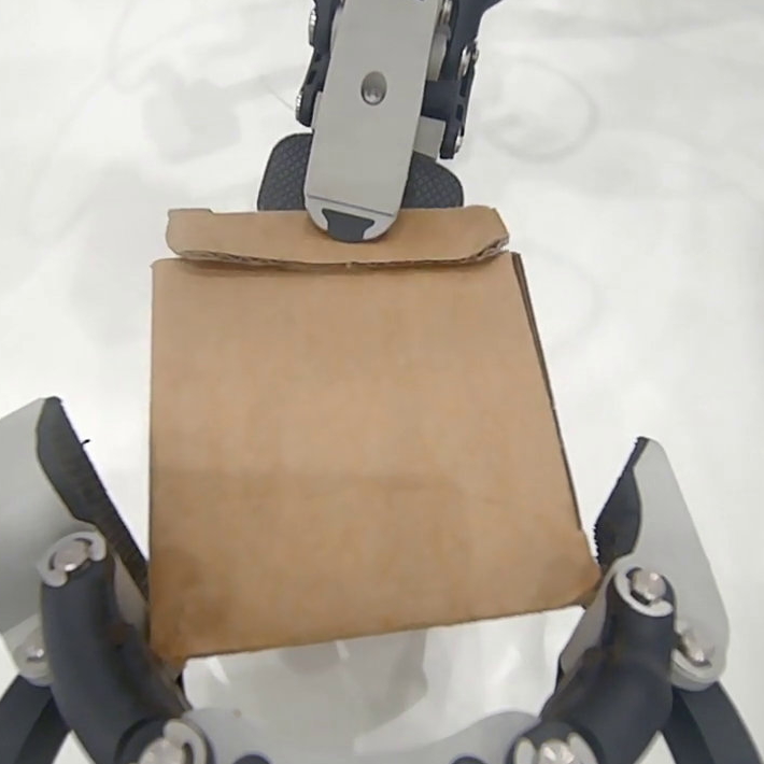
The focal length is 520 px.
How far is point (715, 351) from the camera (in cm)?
21.5
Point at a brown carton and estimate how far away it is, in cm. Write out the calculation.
Location: (356, 455)
Edge pixels: (151, 436), (558, 430)
Span in the image = sqrt((558 - 151)^2 + (436 - 430)^2) = 407 px
Physical span: about 8.2 cm
Depth = focal length * physical span / span in the image = 520 * 8.2 / 407 = 10.5 cm
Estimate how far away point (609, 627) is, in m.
0.078
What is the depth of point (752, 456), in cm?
19.9
